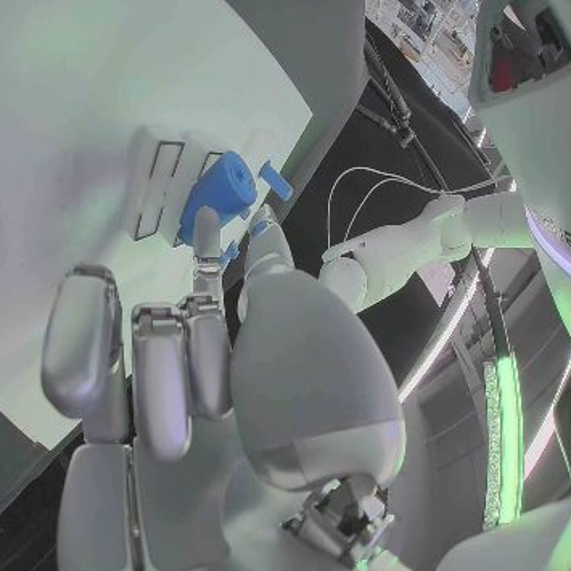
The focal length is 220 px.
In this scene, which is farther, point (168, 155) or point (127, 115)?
point (168, 155)

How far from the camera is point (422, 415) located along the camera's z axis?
254.0 cm

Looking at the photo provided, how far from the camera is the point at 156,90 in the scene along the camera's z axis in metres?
0.072

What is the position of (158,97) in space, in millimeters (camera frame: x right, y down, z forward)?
(-57, -72, 75)

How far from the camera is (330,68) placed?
0.772 ft

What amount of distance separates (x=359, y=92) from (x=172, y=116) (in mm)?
618

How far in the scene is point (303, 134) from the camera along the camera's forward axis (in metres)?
0.321

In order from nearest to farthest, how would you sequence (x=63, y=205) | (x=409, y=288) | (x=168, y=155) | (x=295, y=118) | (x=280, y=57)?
(x=63, y=205) < (x=168, y=155) < (x=280, y=57) < (x=295, y=118) < (x=409, y=288)

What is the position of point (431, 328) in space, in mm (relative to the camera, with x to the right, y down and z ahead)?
(831, 193, 1085)

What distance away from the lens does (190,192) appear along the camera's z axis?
126 mm

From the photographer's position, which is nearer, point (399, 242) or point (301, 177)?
point (399, 242)

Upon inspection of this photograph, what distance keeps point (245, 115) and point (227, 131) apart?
2.0cm

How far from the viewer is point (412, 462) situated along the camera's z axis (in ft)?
6.213

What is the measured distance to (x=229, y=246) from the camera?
32.0 cm

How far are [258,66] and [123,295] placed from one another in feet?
0.592

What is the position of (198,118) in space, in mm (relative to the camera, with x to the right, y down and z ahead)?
(-50, -82, 108)

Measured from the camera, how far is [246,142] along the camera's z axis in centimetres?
18.1

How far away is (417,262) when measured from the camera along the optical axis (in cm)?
40.6

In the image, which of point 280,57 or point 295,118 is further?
point 295,118

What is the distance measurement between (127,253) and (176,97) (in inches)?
3.62

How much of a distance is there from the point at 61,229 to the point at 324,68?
29.5cm

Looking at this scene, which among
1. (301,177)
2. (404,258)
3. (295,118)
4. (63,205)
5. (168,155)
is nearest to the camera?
(63,205)

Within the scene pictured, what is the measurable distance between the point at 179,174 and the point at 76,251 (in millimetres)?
69
